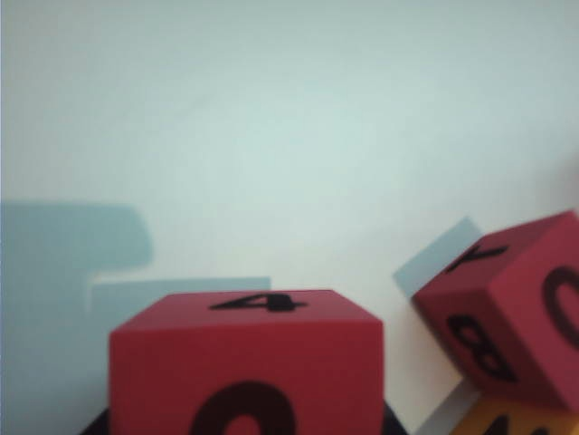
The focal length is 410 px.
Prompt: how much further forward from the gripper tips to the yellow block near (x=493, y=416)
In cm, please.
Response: 4.3 centimeters

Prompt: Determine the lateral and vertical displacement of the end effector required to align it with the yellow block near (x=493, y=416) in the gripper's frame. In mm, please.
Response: Right: 88 millimeters, down: 72 millimeters

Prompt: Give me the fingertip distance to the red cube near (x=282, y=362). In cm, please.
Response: 2.3 centimeters

